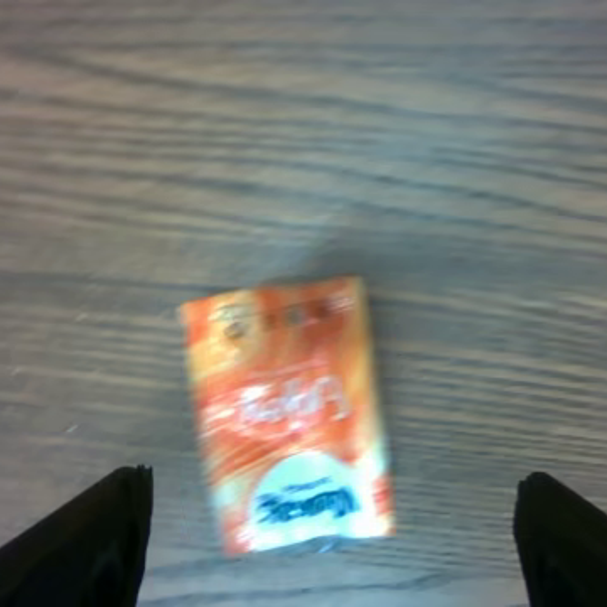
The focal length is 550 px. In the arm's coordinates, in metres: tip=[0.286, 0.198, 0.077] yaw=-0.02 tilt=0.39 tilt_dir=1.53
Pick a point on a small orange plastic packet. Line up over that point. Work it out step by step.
Small orange plastic packet: at (280, 343)
Spot straight below the gripper: (336, 418)
Offset right in the image ≈ -0.015 m
Offset up in the image ≈ 0.021 m
Image right, in the arm's axes = (cos(yaw), sin(yaw)) = (cos(-0.02), sin(-0.02)) = (1.000, -0.020)
Image up, in the arm's axes = (-sin(yaw), cos(yaw)) = (0.020, 1.000)
Move = offset right · image right + offset up · image up = -0.015 · (1.000, -0.020) + 0.021 · (0.020, 1.000) = (-0.015, 0.021) m
New position = tip + move = (0.286, 0.198) + (-0.015, 0.021) = (0.271, 0.219) m
Length of the move = √((-0.015)² + 0.021²) = 0.026 m
Lined up already (within 0.02 m)? 0.026 ≥ 0.02, so no
